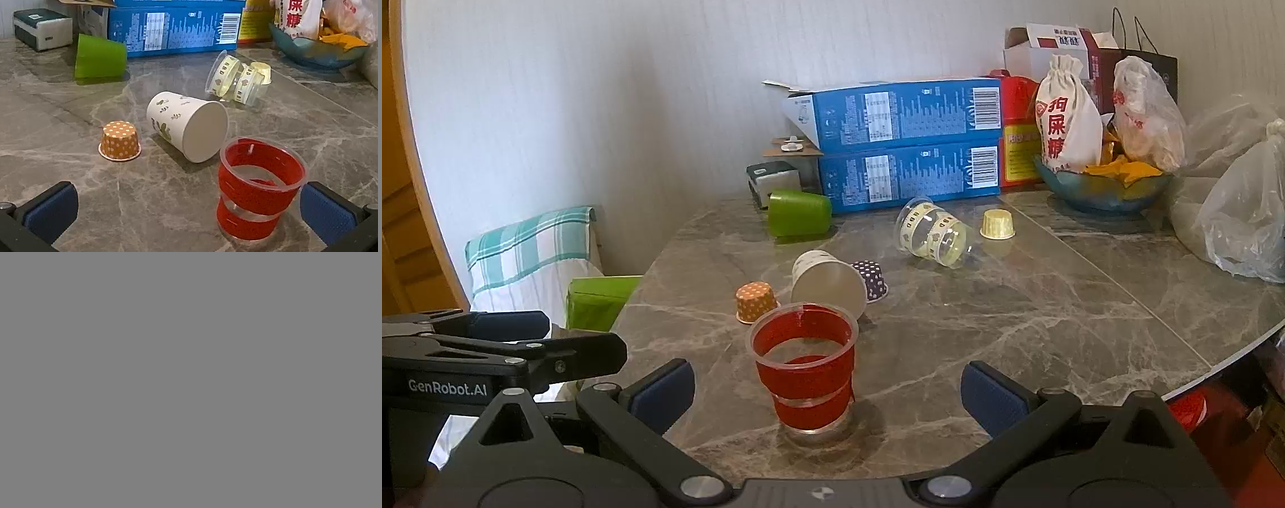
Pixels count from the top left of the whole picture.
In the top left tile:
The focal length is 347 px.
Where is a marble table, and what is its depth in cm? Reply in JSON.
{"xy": [40, 129], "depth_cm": 40.8}
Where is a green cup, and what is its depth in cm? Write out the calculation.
Location: (100, 57)
Endpoints: (100, 77), (101, 38)
Span in the image = √((101 − 100)² + (77 − 38)²) = 39 px
True span ≈ 6.4 cm
Depth = focal length × true span ÷ span in the image = 347 × 6.4 ÷ 39 = 56.9 cm
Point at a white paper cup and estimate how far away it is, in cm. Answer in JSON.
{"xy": [188, 123], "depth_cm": 35.2}
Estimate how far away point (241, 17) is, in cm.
78.4
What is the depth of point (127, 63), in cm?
63.5
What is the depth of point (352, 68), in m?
0.770
